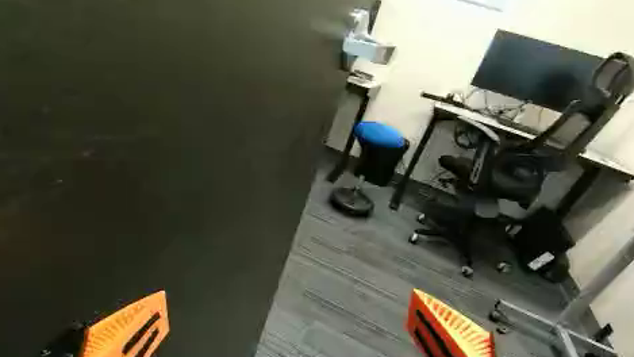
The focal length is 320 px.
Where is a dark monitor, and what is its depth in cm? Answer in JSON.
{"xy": [542, 73], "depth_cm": 199.7}
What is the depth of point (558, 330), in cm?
150.9
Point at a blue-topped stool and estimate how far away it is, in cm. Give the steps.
Location: (383, 144)
Endpoints: (344, 212), (387, 125)
Apparent size = sqrt((387 - 344)**2 + (212 - 125)**2) = 97 px
Physical size ~ 61.5 cm
Distance = focal length * physical size / apparent size = 320 * 61.5 / 97 = 202.9 cm
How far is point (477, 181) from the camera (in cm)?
177.6
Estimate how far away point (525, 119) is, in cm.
227.3
